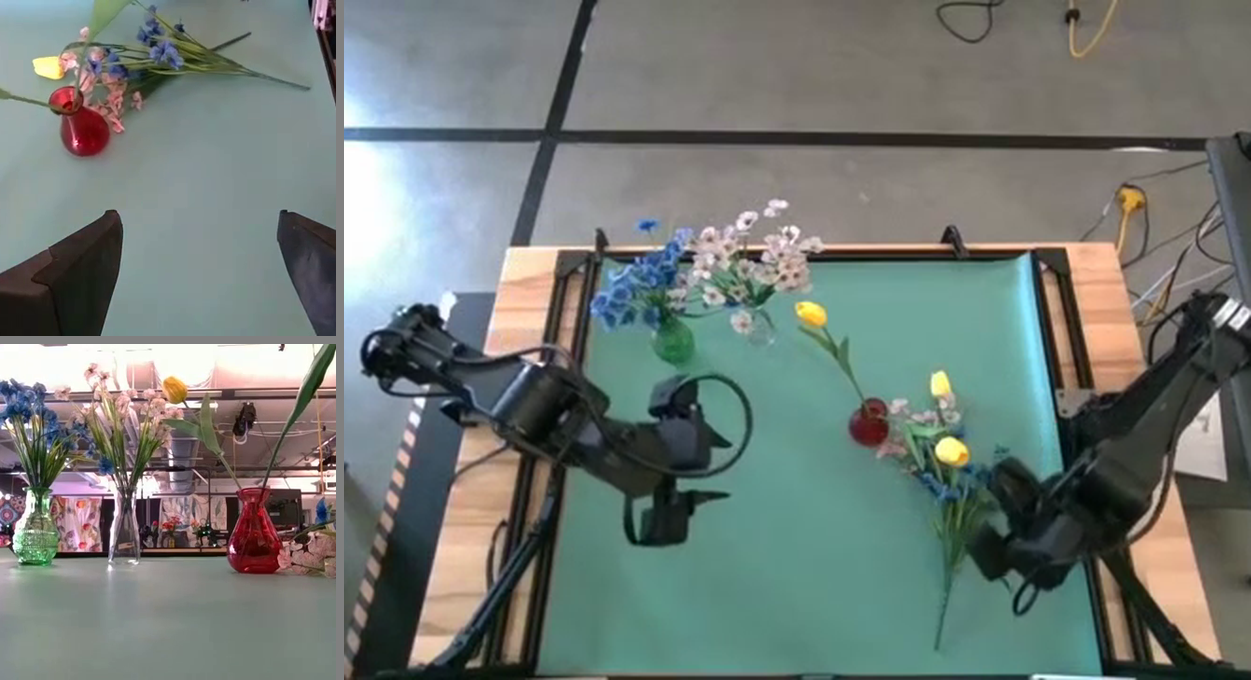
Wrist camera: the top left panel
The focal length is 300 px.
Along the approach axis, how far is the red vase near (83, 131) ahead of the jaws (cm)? about 30.0 cm
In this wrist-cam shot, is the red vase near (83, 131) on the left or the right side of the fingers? left
